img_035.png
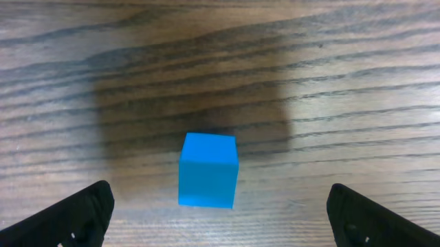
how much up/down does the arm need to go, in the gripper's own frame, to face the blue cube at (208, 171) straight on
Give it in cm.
1.1 up
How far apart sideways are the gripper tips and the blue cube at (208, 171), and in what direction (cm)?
0.5 left
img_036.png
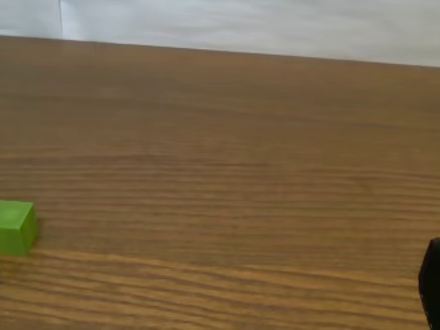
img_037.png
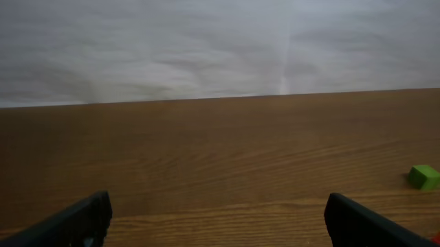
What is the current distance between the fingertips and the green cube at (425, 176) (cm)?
38.9
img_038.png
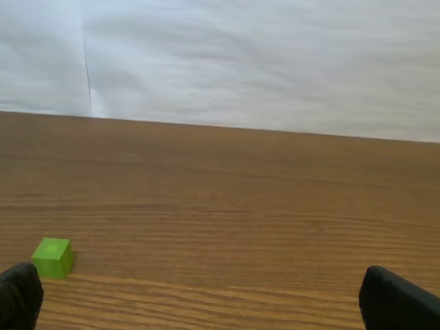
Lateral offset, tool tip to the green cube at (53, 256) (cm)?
13.8 left
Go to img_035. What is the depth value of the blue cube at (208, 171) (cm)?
9.6
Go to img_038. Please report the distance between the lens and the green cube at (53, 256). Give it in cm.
30.1
